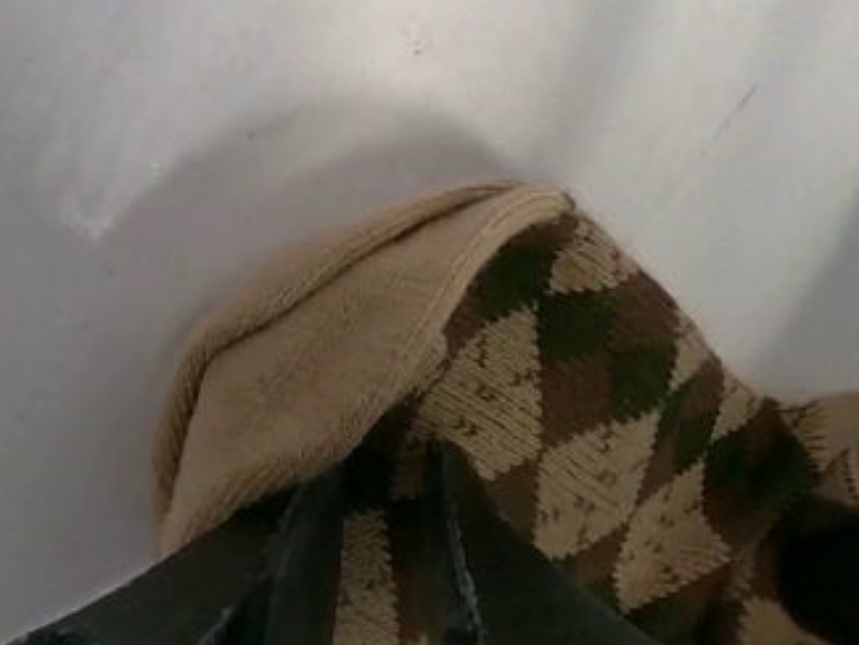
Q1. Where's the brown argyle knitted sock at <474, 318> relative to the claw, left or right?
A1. right

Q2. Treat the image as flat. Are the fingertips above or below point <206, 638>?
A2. above

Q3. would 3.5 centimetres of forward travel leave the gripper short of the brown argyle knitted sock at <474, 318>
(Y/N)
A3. N

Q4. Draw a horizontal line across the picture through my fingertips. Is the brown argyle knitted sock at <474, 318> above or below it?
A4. above

